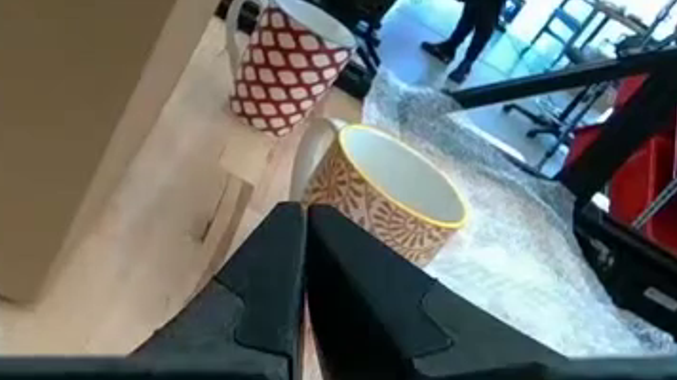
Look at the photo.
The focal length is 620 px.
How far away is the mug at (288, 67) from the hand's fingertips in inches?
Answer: Roughly 15.7 inches.
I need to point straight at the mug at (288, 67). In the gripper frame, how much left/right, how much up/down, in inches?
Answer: Right by 0.7 inches, down by 2.8 inches.
